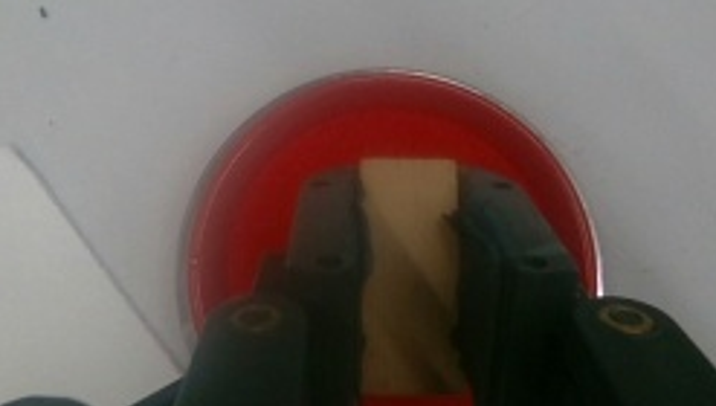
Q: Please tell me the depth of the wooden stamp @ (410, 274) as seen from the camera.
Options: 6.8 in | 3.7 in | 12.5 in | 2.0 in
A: 3.7 in
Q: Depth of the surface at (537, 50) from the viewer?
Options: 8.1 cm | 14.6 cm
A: 14.6 cm
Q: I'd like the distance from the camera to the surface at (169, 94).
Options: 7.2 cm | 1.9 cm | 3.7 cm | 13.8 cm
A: 13.8 cm
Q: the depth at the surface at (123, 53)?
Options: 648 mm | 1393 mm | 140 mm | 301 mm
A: 140 mm
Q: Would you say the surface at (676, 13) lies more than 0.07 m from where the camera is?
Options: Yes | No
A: Yes
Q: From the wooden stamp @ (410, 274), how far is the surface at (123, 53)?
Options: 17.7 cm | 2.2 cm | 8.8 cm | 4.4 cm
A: 8.8 cm
